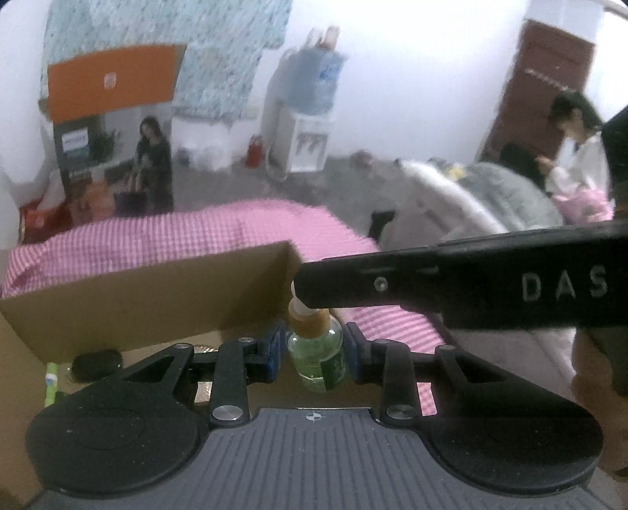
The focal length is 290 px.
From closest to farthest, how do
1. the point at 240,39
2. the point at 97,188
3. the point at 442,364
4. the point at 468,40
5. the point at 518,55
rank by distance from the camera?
the point at 442,364
the point at 97,188
the point at 240,39
the point at 468,40
the point at 518,55

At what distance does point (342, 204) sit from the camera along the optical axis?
60.33 inches

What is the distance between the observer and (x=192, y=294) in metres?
0.254

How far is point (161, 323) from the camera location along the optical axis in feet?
0.838

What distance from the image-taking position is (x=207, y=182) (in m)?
1.410

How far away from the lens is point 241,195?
4.560 ft

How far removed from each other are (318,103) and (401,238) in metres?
1.085

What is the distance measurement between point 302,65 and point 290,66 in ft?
0.370

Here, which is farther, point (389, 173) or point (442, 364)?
point (389, 173)

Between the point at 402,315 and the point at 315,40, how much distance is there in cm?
151.6

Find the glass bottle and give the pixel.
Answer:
(316, 359)

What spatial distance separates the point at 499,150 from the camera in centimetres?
238.5

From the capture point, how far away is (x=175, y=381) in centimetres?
7.2

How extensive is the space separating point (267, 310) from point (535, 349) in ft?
1.610

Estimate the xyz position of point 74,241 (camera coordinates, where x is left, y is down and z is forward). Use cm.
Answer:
(32.6, -2.3, 30.0)

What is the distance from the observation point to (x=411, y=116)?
1975 mm

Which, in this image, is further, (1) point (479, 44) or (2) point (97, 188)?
(1) point (479, 44)

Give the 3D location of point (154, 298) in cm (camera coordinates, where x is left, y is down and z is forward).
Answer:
(14.4, 3.5, 23.4)
